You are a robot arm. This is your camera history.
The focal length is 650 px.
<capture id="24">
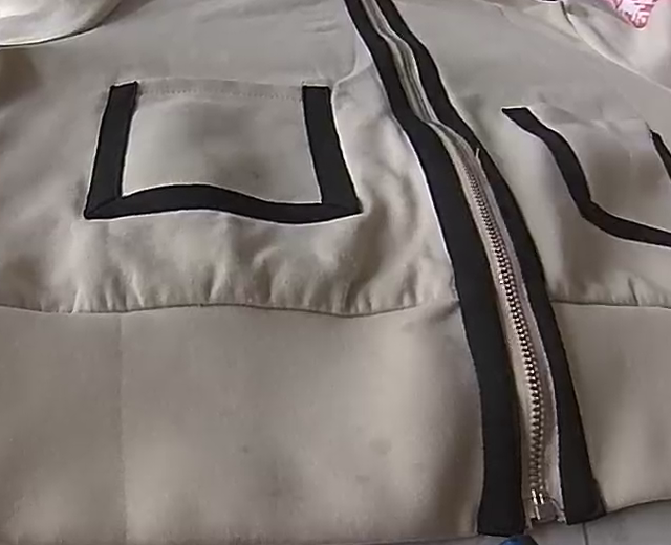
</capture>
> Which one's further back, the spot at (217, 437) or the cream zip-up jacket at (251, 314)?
The cream zip-up jacket at (251, 314).
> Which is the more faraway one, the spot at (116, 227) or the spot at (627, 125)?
The spot at (627, 125).
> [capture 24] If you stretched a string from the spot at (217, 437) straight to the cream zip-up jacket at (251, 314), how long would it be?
2.0 inches.
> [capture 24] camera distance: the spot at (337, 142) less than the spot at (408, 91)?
Yep.
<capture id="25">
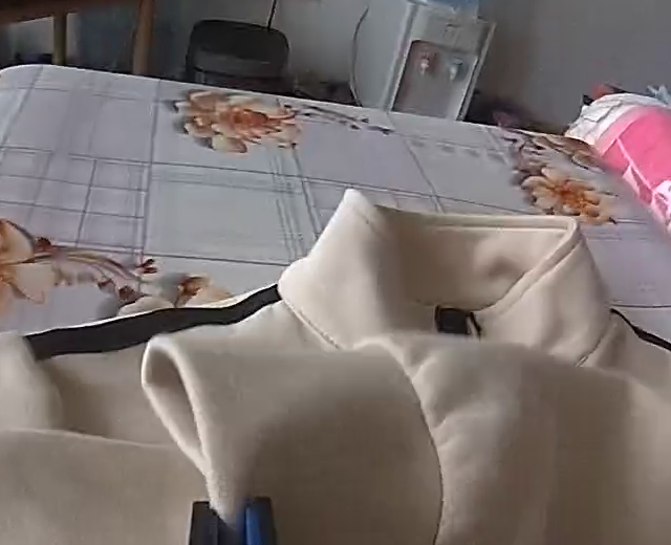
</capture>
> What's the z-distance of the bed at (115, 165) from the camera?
15.3 inches.
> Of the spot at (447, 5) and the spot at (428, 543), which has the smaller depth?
The spot at (428, 543).
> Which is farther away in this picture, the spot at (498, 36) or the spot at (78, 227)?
The spot at (498, 36).
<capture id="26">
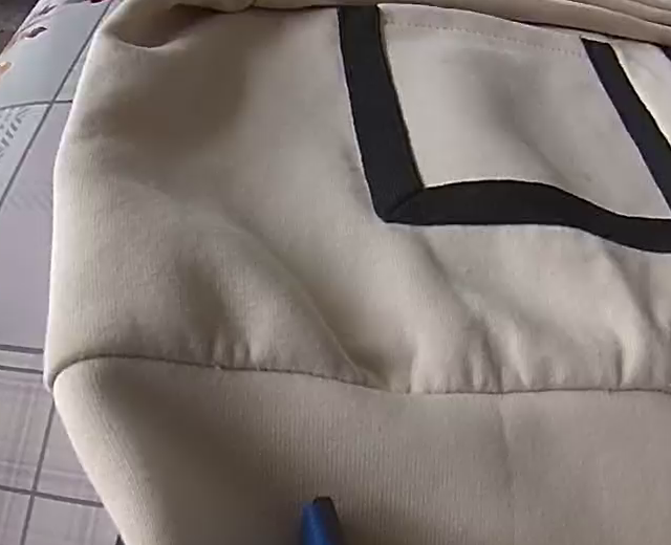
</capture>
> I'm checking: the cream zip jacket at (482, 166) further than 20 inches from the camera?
Nope.
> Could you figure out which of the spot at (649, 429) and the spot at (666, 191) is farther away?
The spot at (666, 191).
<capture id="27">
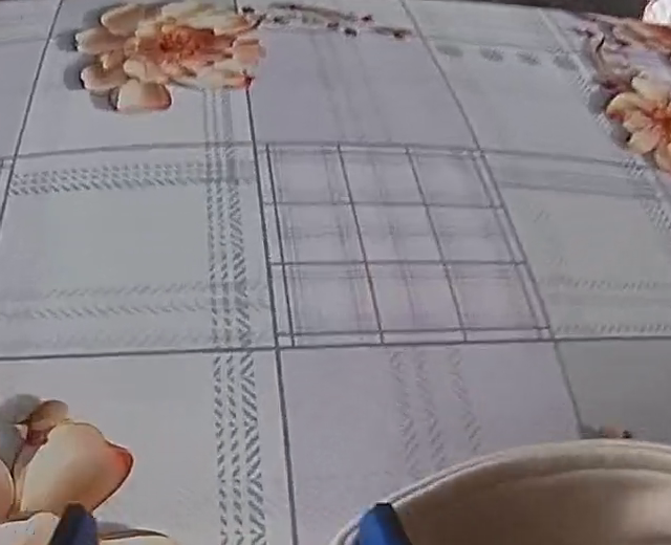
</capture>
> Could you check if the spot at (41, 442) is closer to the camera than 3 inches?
Nope.
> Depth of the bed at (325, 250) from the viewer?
9.1 inches.
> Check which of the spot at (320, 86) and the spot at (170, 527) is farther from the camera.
The spot at (320, 86).
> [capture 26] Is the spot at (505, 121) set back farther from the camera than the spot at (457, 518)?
Yep.
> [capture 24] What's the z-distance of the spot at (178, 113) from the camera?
12.4 inches.
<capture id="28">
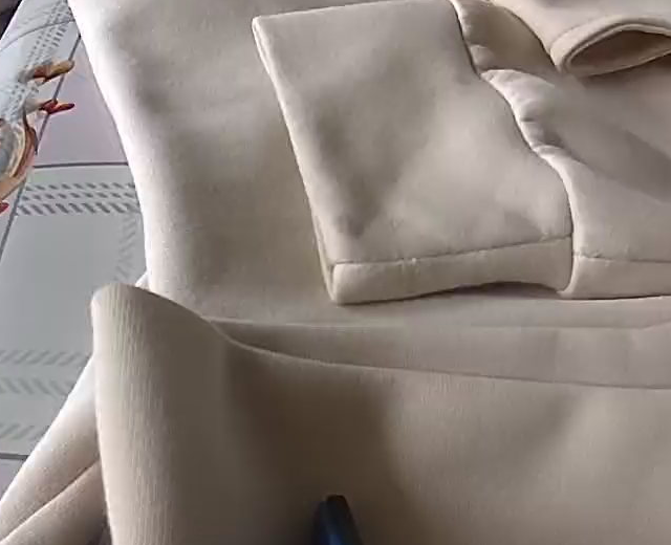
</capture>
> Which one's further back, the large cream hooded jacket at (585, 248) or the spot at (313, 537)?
The large cream hooded jacket at (585, 248).
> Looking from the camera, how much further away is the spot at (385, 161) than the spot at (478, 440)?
1.8 inches.
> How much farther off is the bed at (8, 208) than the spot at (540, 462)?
2.2 inches.
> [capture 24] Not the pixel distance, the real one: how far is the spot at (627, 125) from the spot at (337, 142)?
8.6 inches.
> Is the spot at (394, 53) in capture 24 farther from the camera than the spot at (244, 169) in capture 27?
Yep.
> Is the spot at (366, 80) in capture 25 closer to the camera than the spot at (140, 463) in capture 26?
Nope.
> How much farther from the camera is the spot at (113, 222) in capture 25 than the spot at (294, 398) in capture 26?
8.7 inches.
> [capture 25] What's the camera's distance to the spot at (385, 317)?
11.0 inches.
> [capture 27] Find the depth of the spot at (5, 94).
10.5 inches.
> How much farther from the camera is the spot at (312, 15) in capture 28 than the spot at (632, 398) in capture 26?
2.3 inches.
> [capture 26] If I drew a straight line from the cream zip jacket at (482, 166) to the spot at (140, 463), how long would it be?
5.1 inches.
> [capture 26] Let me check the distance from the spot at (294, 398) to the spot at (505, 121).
5.0 inches.
